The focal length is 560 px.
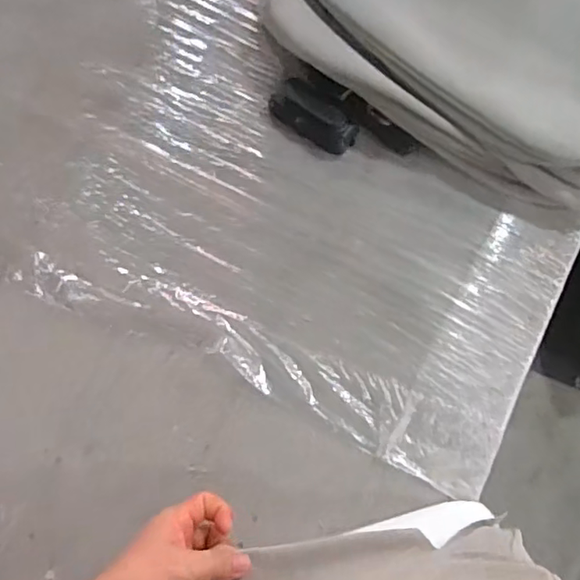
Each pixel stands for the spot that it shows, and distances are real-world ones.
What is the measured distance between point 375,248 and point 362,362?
12.9 centimetres

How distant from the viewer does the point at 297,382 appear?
59.5 centimetres

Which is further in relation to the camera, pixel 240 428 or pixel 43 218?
pixel 43 218

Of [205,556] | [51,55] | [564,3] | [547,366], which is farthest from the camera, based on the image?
[547,366]

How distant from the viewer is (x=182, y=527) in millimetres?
471

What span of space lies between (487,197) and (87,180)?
0.456 metres

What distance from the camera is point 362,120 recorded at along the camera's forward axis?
2.221 ft

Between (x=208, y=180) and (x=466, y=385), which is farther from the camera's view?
(x=208, y=180)

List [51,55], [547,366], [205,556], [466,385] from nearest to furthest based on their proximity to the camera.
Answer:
[205,556] → [466,385] → [51,55] → [547,366]

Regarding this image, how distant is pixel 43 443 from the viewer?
1.957 ft

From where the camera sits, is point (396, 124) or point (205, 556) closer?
point (205, 556)

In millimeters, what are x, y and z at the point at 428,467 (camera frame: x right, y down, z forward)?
(144, 185, 560)

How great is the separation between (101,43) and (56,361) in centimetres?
38.8

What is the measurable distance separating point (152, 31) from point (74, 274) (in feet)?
1.039

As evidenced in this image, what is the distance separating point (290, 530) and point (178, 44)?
23.08 inches

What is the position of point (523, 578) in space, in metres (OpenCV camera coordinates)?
(0.163, 0.201, 0.365)

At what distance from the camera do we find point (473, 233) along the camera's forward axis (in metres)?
0.628

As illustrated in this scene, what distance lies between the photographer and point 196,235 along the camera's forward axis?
658 mm

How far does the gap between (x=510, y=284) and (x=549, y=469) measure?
83.3 cm

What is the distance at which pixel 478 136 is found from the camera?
24.89 inches

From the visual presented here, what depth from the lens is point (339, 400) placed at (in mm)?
587

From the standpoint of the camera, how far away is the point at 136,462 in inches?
22.97

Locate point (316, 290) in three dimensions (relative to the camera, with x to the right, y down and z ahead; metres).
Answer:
(0.030, 0.002, 0.627)
